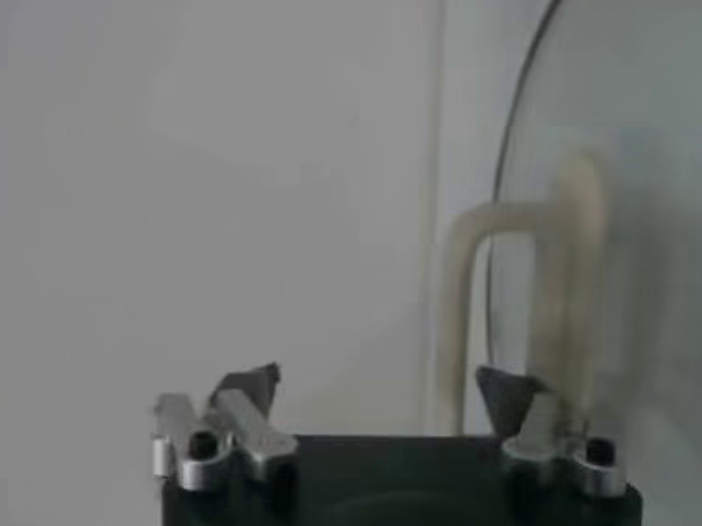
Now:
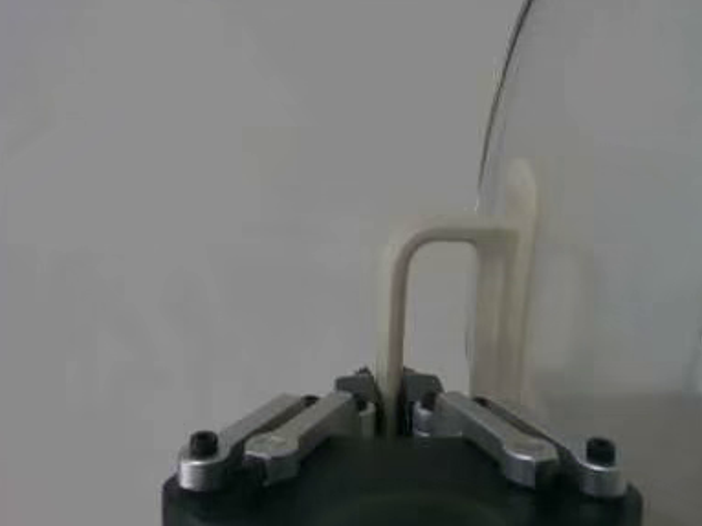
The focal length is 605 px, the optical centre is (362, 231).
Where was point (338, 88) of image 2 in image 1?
out of view
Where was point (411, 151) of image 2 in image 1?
[2, 178]
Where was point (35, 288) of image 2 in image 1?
out of view
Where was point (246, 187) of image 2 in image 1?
out of view
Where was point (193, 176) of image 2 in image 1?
out of view
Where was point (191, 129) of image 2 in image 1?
out of view
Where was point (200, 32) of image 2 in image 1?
out of view
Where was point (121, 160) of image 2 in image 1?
out of view
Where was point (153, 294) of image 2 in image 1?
out of view
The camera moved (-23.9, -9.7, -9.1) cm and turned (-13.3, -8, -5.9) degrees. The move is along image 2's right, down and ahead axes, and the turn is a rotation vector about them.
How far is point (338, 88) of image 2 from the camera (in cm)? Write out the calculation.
Same point in image 1: out of view, so can't triangulate
Depth by eye ≈ 52.4 cm
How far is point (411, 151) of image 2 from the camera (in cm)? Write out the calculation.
Same point in image 1: (2, 178)
Lens distortion: small
Corrected for the turn = (2, 178) rotated by (13.3, 8, 5.9) degrees = (107, 7)
Disparity in x = 107 - 411 = -304 px
Pixels from centre = 107 - 362 = -255 px
Depth = (focal length × move right - pixels from centre × move ahead) / disparity = (605 × (-23.9) - (-255) × (-9.1)) / (-304) = (-14459.5 - 2320.5) / (-304) = -16780 / (-304) = 55.2 cm
